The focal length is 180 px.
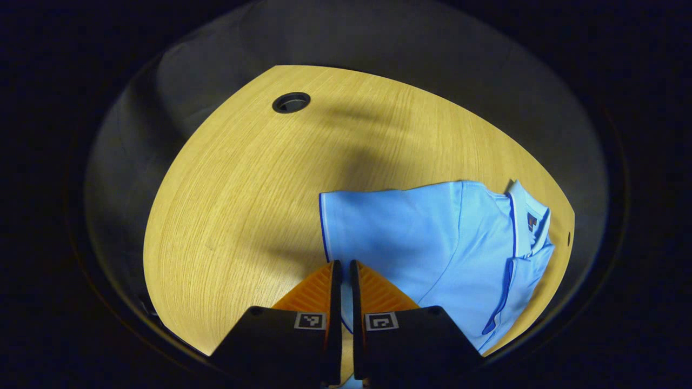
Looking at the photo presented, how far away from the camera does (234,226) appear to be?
0.521 ft

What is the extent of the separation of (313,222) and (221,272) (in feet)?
0.43

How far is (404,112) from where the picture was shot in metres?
0.21

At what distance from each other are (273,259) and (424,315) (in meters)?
0.14

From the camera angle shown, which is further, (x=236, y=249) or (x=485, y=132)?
(x=485, y=132)

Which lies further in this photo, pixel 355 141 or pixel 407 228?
pixel 355 141

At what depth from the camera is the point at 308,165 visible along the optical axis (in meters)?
0.18

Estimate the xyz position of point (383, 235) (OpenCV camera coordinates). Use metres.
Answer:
(0.035, 0.039, 0.158)

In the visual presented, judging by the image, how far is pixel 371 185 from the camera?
17.6 centimetres

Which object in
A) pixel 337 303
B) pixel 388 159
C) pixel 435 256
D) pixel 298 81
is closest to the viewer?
pixel 337 303

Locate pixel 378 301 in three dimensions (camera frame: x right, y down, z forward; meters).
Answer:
(0.019, 0.069, 0.086)

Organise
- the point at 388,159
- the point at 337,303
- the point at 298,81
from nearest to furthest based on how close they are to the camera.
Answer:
the point at 337,303 → the point at 388,159 → the point at 298,81

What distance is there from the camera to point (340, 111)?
0.21m

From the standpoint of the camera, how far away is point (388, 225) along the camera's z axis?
160mm

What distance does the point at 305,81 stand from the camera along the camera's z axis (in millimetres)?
229

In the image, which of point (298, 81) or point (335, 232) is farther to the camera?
point (298, 81)

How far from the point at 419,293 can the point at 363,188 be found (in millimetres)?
138

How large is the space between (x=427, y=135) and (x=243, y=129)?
0.26 metres

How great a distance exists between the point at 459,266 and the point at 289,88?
1.231ft

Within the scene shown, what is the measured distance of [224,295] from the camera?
0.13 metres

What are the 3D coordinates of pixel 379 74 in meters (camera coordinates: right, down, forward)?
(0.060, -0.259, 0.230)

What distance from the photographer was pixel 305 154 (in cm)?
18.6

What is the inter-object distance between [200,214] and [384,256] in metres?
0.22
